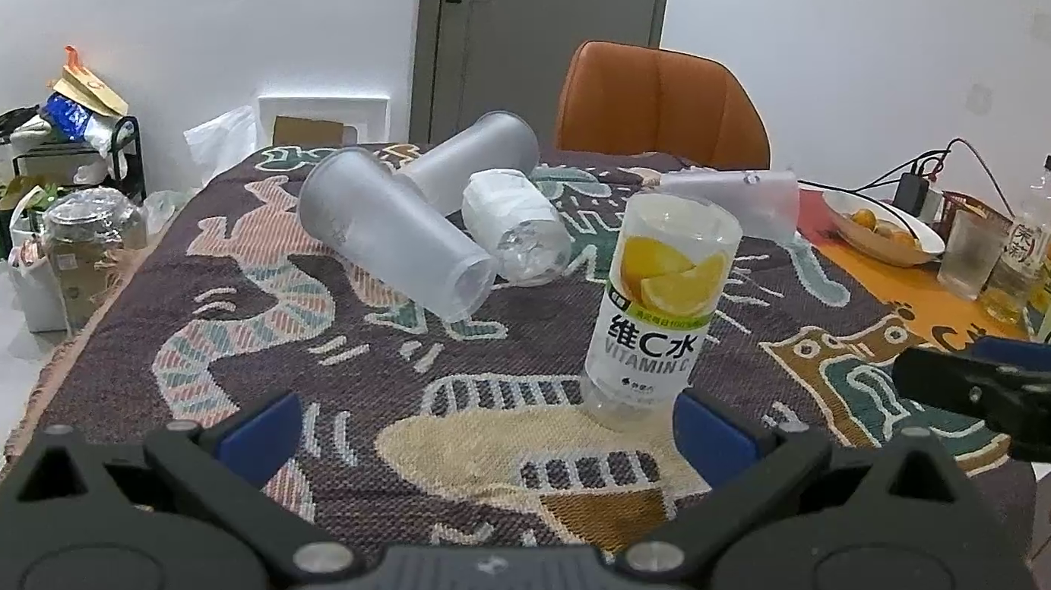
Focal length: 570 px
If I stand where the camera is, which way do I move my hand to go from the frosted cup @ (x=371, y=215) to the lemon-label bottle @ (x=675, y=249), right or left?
right
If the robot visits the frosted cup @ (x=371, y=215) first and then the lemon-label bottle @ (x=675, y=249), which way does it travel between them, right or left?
right
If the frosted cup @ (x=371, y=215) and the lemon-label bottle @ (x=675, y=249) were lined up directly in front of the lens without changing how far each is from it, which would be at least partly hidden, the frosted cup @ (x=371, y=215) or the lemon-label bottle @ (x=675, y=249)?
the frosted cup
